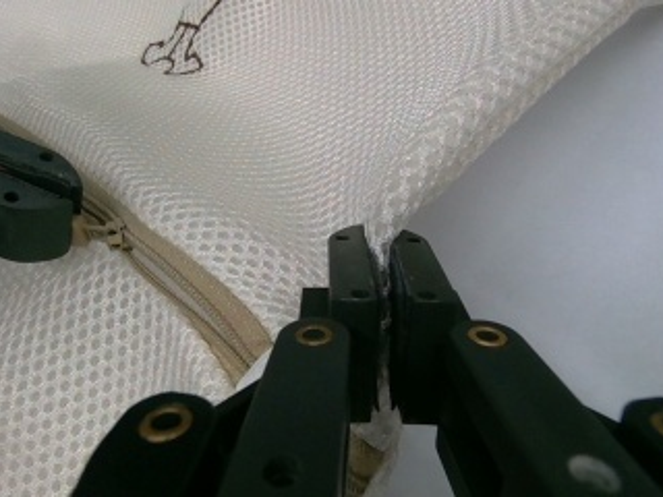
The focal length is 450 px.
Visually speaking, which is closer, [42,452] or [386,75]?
[42,452]

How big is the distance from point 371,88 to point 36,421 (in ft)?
0.473

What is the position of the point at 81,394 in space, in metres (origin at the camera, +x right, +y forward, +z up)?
(-0.055, 0.100, -0.032)

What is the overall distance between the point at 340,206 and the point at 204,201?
3.9cm

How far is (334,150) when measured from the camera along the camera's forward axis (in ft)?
0.527

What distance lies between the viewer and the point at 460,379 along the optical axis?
0.210 ft

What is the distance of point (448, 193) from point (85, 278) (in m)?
0.115

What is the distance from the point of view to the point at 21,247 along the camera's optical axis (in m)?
0.109

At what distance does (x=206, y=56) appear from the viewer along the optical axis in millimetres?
208

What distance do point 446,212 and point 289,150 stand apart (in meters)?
0.061

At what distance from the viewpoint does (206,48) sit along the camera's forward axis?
21.1cm

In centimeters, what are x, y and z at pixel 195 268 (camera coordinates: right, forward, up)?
(-3.1, 10.3, -0.4)

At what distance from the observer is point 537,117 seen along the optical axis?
0.168m

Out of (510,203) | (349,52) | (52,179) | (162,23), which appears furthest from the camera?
(162,23)

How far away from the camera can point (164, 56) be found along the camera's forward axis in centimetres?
21.6

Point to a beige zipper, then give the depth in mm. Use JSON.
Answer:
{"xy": [191, 301], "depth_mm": 101}

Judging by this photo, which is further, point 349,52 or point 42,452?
point 349,52

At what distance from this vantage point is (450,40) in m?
0.157
